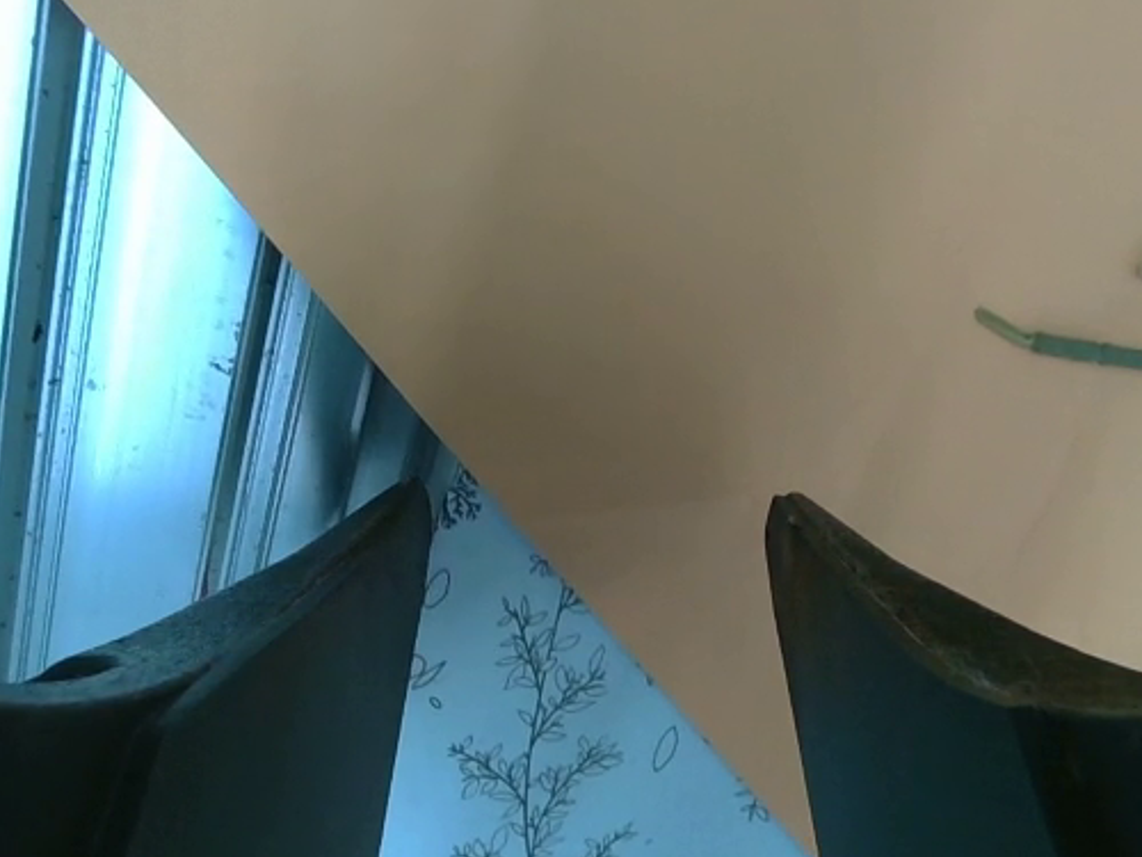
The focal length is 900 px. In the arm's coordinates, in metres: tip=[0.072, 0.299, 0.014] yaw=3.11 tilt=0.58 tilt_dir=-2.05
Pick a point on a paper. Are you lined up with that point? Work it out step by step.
Paper: at (661, 156)
Spot straight below the gripper: (586, 490)
Offset right in the picture ≈ 0.011 m
Offset up in the picture ≈ 0.056 m
Picture right, in the arm's axes = (cos(yaw), sin(yaw)) = (cos(3.11), sin(3.11)) = (-1.000, 0.032)
Picture up, in the arm's axes = (-sin(yaw), cos(yaw)) = (-0.032, -1.000)
Move = offset right * picture right + offset up * picture up = 0.011 * (-1.000, 0.032) + 0.056 * (-0.032, -1.000) = (-0.013, -0.056) m
Goal = tip + move = (0.072, 0.299) + (-0.013, -0.056) = (0.059, 0.243) m
Distance to move = sqrt((-0.013)^2 + (-0.056)^2) = 0.057 m
Lined up (within 0.02 m)? 0.057 >= 0.02, so no
